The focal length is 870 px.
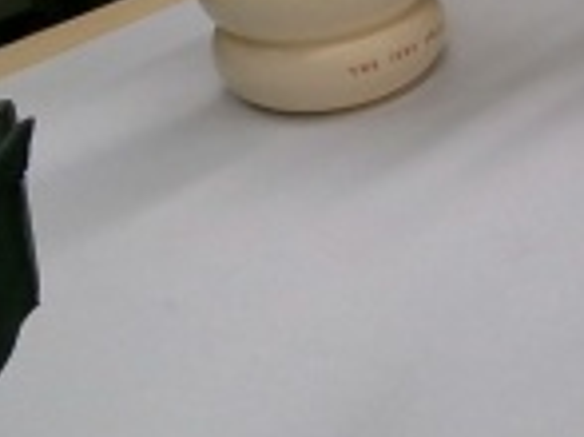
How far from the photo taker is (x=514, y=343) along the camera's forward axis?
0.766 ft

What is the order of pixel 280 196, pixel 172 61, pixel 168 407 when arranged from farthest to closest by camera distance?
pixel 172 61
pixel 280 196
pixel 168 407

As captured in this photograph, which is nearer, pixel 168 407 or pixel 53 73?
pixel 168 407

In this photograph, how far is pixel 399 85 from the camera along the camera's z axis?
349mm

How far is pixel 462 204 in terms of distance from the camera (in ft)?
0.95

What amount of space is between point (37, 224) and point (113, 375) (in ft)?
0.31

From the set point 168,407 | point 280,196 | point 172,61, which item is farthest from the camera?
point 172,61

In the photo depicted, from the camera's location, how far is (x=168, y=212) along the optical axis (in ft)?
1.05

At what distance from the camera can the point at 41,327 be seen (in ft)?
0.92

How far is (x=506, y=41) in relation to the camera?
1.251 ft

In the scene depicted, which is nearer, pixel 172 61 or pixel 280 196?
pixel 280 196

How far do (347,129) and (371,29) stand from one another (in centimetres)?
4.1

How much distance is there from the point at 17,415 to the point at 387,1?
191 millimetres

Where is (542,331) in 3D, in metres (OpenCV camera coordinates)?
(0.069, 0.031, 0.234)

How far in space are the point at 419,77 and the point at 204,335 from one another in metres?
0.17

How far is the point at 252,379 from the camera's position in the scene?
243 mm

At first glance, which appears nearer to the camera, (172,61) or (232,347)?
(232,347)

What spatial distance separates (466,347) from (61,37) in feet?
1.25

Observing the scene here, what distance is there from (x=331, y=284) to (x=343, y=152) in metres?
0.08

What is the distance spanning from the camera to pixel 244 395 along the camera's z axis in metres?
0.24

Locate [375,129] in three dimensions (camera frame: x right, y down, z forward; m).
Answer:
(0.034, -0.036, 0.339)

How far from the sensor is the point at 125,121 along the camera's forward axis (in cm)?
38.5

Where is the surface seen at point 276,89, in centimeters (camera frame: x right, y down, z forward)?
(-0.6, -5.3, 34.9)
